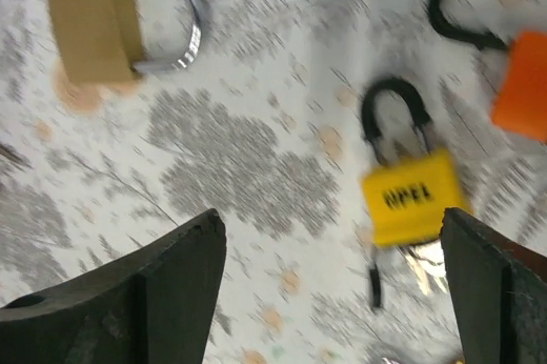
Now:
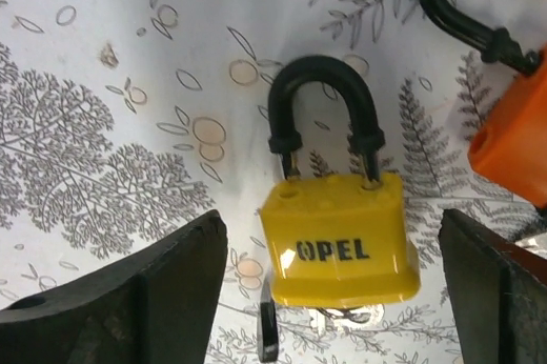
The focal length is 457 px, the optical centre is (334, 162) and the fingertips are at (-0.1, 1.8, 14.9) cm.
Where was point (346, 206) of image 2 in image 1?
[413, 166]
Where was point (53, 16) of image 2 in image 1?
[245, 84]
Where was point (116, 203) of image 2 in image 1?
[280, 194]
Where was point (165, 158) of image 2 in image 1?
[306, 158]
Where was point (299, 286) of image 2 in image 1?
[388, 227]
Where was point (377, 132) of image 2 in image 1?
[423, 112]
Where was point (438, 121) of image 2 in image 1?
[468, 100]
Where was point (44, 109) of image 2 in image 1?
[243, 139]
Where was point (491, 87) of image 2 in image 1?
[499, 71]
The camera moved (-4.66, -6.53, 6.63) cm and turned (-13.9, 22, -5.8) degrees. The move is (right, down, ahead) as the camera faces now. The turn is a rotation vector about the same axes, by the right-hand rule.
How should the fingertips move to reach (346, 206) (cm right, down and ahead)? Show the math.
Match in image 1: (413, 166)
Lens distortion: small
Without the rotation = (413, 166) rotated by (13.9, -22, 5.8) degrees = (239, 51)
Shift in y = 51 - 206 = -155 px
Pixels from centre = 51 - 162 = -111 px
Depth = (focal length * move down - pixels from centre * move ahead) / shift = (457 * (-6.53) - (-111) * 6.63) / (-155) = (-2984.21 - (-735.93)) / (-155) = -2248.28 / (-155) = 14.5 cm
Right of the camera = (x - centre x) * depth / focal length = (346 - 334) * 14.5 / 457 = 0.4 cm
Down from the camera = (y - centre y) * depth / focal length = (206 - 162) * 14.5 / 457 = 1.4 cm
Offset = (right, down, depth) - fingertips = (0.4, 1.4, 14.5) - (-0.1, 1.8, 14.9) = (0.5, -0.4, -0.4) cm
Is that point where the fingertips would close? yes
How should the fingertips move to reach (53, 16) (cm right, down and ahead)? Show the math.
Match in image 1: (245, 84)
Lens distortion: small
Without the rotation = (245, 84) rotated by (13.9, -22, 5.8) degrees = (36, -86)
Shift in y = -86 - 16 = -102 px
Pixels from centre = -86 - 162 = -248 px
Depth = (focal length * move down - pixels from centre * move ahead) / shift = (457 * (-6.53) - (-248) * 6.63) / (-102) = (-2984.21 - (-1644.24)) / (-102) = -1339.97 / (-102) = 13.1 cm
Right of the camera ≈ -8.2 cm
Down from the camera ≈ -4.3 cm
Offset = (right, down, depth) - fingertips = (-8.2, -4.3, 13.1) - (-0.1, 1.8, 14.9) = (-8.1, -6.1, -1.8) cm
Is that point where the fingertips would close? no
